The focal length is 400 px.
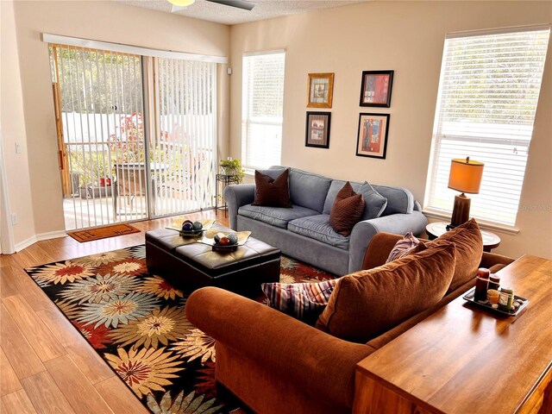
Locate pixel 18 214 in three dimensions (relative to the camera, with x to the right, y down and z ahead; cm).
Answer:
(-274, 8, 424)

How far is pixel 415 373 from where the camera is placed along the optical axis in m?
1.27

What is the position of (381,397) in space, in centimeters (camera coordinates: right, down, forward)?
(33, 60, 125)

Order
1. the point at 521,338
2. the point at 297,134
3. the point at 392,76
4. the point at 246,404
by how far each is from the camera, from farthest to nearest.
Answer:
1. the point at 297,134
2. the point at 392,76
3. the point at 246,404
4. the point at 521,338

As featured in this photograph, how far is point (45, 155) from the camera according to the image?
446 cm

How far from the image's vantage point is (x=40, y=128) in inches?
172

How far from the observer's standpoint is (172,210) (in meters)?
5.86

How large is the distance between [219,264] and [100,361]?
98cm

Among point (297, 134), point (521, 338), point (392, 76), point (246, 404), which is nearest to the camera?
point (521, 338)

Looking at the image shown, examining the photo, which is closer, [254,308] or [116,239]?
[254,308]

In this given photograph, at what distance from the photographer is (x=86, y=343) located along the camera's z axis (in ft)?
8.75

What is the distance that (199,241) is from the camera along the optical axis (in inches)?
135

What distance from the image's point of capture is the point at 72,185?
481cm

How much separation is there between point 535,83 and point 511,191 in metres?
0.89

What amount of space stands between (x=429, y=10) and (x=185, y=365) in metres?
3.71

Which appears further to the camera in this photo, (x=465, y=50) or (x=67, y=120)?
(x=67, y=120)

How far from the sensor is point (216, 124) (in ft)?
19.9

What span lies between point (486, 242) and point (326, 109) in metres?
2.43

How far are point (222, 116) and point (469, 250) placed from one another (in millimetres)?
4723

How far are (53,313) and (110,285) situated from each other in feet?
1.84

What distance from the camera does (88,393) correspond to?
2.19 meters

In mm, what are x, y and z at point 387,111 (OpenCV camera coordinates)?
(1178, -1005, 4195)

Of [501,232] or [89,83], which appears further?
[89,83]
